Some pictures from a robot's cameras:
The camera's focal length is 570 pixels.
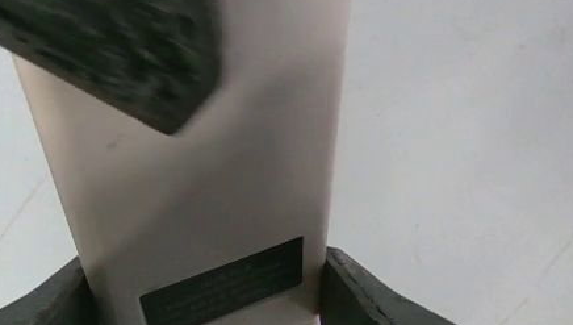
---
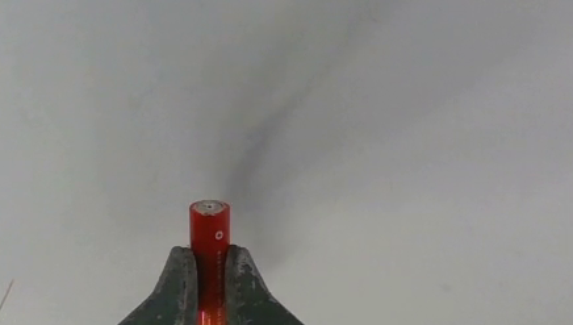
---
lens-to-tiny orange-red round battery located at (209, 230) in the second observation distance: 13.3 centimetres
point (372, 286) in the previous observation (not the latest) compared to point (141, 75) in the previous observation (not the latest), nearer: point (141, 75) in the previous observation (not the latest)
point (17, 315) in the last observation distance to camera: 16.7 centimetres
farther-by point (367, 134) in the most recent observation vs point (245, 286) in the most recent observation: 5.6 centimetres
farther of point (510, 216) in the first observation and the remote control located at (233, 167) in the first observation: point (510, 216) in the first observation
